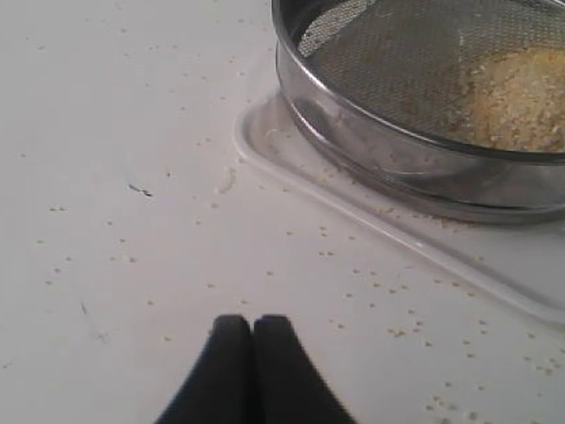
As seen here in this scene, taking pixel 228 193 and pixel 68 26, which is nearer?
pixel 228 193

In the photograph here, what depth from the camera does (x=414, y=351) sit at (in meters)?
0.261

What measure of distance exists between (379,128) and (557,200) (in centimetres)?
8.1

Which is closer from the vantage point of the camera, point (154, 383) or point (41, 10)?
point (154, 383)

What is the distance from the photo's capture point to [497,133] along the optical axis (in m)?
0.327

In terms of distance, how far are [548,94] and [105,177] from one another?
21.8 cm

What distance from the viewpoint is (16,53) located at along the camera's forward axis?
393mm

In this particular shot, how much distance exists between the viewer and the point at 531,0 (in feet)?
1.332

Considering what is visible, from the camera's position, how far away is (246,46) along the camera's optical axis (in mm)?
401

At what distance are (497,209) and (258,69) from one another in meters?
0.163

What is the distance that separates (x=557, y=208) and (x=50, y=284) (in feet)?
0.709

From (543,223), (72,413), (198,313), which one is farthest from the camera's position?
(543,223)

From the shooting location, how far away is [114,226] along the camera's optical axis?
0.984 feet

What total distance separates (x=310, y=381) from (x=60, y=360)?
18.4 cm

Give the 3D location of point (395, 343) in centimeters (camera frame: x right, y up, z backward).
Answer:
(4.3, -5.0, -26.4)

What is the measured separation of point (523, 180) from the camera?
27.2 centimetres

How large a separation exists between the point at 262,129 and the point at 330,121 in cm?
5.7

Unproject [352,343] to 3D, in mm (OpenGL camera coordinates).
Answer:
(27, -50, -263)

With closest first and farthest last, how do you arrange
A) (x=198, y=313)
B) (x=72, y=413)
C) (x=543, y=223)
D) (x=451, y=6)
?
(x=72, y=413) → (x=198, y=313) → (x=543, y=223) → (x=451, y=6)

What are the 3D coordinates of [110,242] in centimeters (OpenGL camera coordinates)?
(-7.6, -1.4, -29.4)

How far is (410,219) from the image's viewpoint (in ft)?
1.007

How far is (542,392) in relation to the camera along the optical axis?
25.2 cm

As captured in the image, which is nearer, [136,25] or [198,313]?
[198,313]
